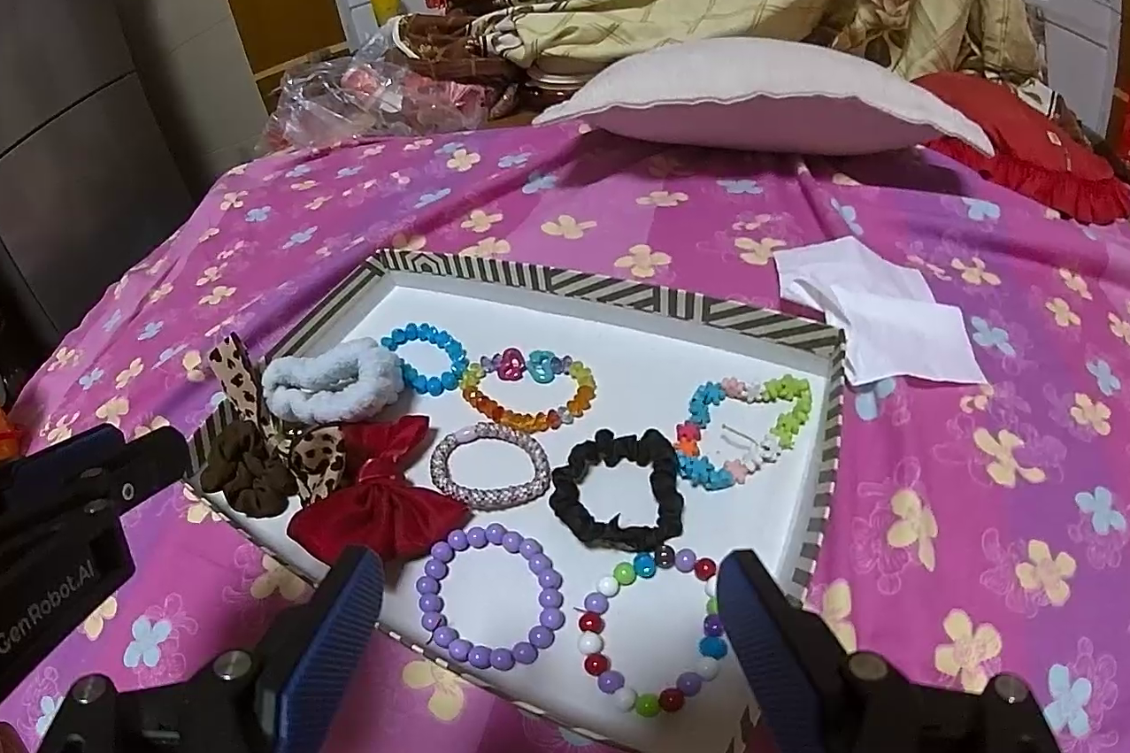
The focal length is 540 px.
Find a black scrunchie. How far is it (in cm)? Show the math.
Position in the image: (655, 450)
Endpoints: (552, 491), (678, 491)
Size in pixels = 678 - 552 = 126 px
True size ≈ 5.8 cm
Distance from the camera = focal length × true size / size in pixels = 540 × 5.8 / 126 = 24.9 cm
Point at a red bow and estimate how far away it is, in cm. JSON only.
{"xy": [389, 515], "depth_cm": 24.2}
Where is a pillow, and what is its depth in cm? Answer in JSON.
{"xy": [772, 96], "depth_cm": 36.7}
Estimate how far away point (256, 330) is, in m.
0.391
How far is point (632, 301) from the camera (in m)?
0.313
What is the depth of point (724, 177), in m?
0.466
